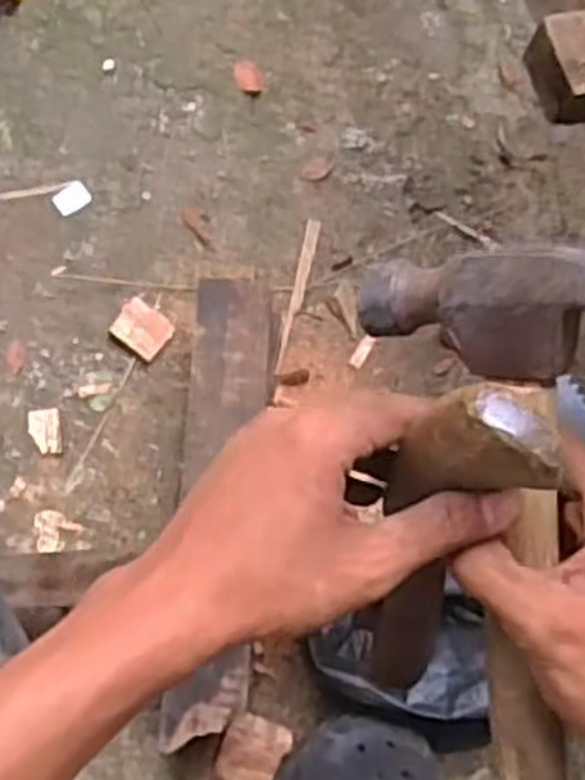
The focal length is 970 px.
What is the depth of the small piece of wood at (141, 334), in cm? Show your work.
Edges: (120, 309), (166, 346)
Actual size ≈ 5.3 cm
Size in the image = sqrt((166 - 120)^2 + (346 - 309)^2) = 59 px
Depth = focal length * actual size / size in the image = 970 * 5.3 / 59 = 87.1 cm
